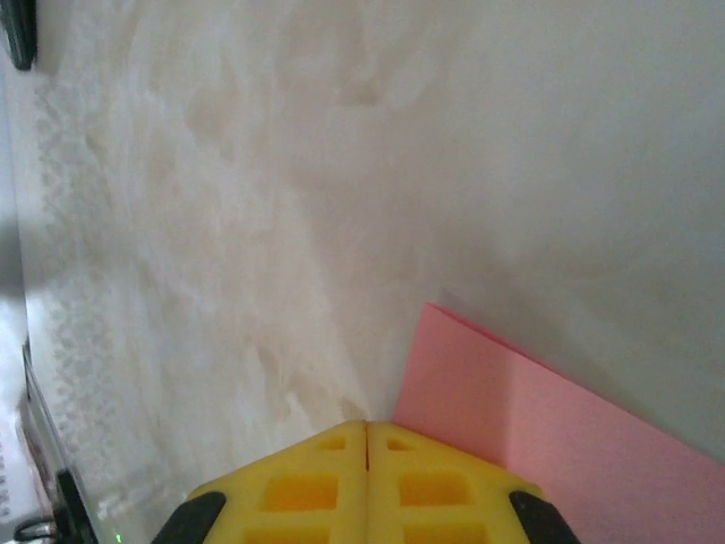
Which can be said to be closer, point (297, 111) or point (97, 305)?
point (297, 111)

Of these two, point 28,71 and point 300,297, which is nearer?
point 300,297

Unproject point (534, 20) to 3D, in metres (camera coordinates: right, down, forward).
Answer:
(0.024, -0.036, 0.063)

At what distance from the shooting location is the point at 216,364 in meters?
0.15

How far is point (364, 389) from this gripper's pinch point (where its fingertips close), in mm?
12

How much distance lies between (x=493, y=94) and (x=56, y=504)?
53.9cm

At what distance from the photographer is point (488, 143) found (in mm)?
70

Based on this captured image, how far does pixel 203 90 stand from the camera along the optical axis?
0.445 ft

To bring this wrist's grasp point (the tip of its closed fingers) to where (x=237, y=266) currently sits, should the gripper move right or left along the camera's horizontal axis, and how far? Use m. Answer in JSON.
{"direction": "left", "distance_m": 0.038}

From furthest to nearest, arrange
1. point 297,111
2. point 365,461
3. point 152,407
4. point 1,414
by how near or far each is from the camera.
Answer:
point 1,414 → point 152,407 → point 297,111 → point 365,461

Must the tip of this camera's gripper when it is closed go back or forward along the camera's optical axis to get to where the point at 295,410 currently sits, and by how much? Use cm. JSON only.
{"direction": "forward", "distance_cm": 2.7}

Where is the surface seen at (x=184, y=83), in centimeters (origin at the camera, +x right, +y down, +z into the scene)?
(-5.8, -6.3, 14.4)

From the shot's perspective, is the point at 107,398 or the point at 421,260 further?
the point at 107,398

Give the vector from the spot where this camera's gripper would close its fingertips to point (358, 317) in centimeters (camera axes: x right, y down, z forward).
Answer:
(-0.2, -2.6, 0.4)

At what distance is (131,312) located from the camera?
21.6 cm

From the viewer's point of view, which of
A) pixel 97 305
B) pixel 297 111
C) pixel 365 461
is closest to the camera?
pixel 365 461

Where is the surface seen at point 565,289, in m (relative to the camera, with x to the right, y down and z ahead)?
(0.030, 0.002, 0.065)

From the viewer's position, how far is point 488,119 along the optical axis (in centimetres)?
7.0

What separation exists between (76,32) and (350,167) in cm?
22.1

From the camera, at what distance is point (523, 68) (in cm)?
6.5

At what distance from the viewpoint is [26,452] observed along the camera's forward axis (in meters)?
0.57

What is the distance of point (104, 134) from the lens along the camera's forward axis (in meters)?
0.21

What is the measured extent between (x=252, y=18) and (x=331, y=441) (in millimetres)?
103

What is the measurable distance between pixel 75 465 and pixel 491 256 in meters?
0.46

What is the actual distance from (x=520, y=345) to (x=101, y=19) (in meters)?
0.23

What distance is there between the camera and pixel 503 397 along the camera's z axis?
0.07 metres

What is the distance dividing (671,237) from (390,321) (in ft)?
0.17
